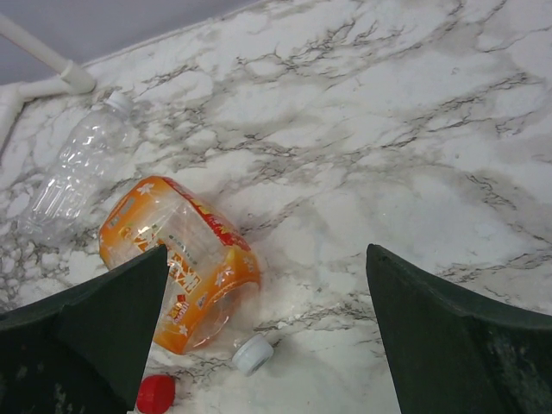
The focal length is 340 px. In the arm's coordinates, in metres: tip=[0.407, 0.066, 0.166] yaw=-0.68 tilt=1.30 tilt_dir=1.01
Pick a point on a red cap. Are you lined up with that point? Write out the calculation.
Red cap: pixel (156, 394)
Spot straight below the gripper: (347, 299)
Error right in the picture ~ -0.168 m
Error up in the picture ~ -0.072 m
Picture right, in the arm's axes = (cos(yaw), sin(yaw)) = (cos(-0.68), sin(-0.68)) = (0.778, -0.629)
Picture up, in the arm's axes = (-sin(yaw), cos(yaw)) = (0.629, 0.778)
Move = error right * picture right + error up * picture up = -0.168 * (0.778, -0.629) + (-0.072) * (0.629, 0.778) = (-0.176, 0.050) m
New position = tip + move = (0.407, 0.066) + (-0.176, 0.050) = (0.231, 0.116) m
Length of the move = sqrt((-0.176)**2 + 0.050**2) = 0.183 m
Lined up (within 0.02 m)? 0.183 >= 0.02, so no
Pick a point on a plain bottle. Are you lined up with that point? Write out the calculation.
Plain bottle: pixel (87, 163)
Spot straight below the gripper: (347, 299)
Error right in the picture ~ -0.357 m
Error up in the picture ~ 0.217 m
Picture right, in the arm's axes = (cos(yaw), sin(yaw)) = (cos(-0.68), sin(-0.68)) = (0.778, -0.629)
Picture up, in the arm's axes = (-sin(yaw), cos(yaw)) = (0.629, 0.778)
Move = error right * picture right + error up * picture up = -0.357 * (0.778, -0.629) + 0.217 * (0.629, 0.778) = (-0.141, 0.393) m
New position = tip + move = (0.407, 0.066) + (-0.141, 0.393) = (0.266, 0.459) m
Length of the move = sqrt((-0.141)**2 + 0.393**2) = 0.418 m
Lined up (within 0.02 m)? 0.418 >= 0.02, so no
